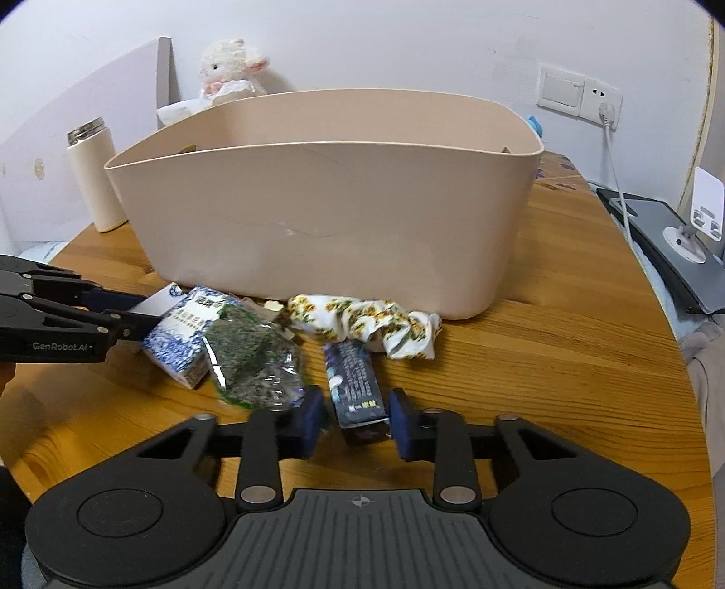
How far away does the surface at (116,295) sit from the point where this was shot?
1) 90.6 cm 2) 20.0 cm 3) 9.4 cm 4) 42.6 cm
Answer:
2
I need to know: is the surface at (215,395) over 40 cm from the camera?
1) Yes 2) No
Answer:
2
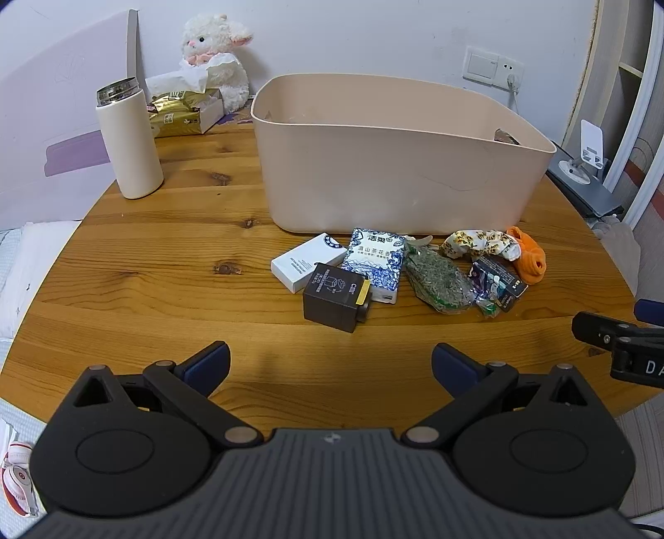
How far away does the surface at (222,72) sit from the point where this was shot?
1) 47.9 cm 2) 11.8 cm 3) 5.8 cm 4) 23.7 cm
Answer:
1
I need to know: is the surface at (448,423) over 5 cm from the camera?
1) Yes 2) No
Answer:
1
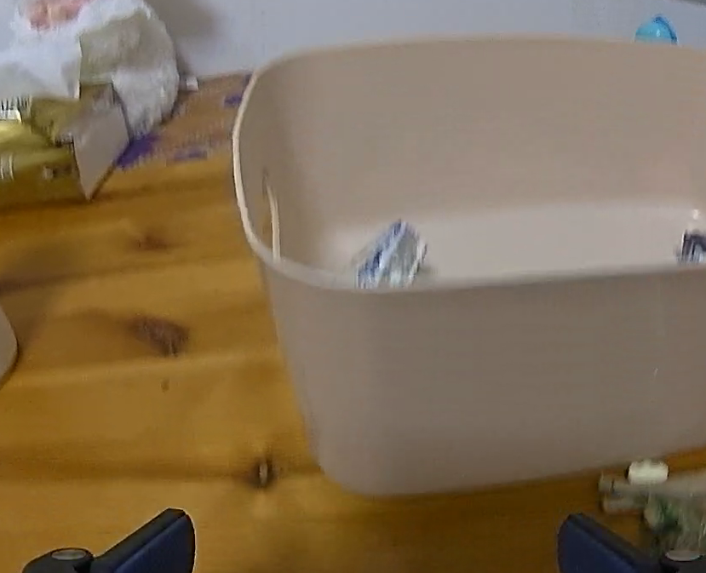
How far away does the surface at (193,358) sit from the point where this was shot?
1) 30.6 cm 2) 43.8 cm
Answer:
1
I need to know: is the surface at (658,494) over 30 cm from the camera?
1) Yes 2) No
Answer:
2
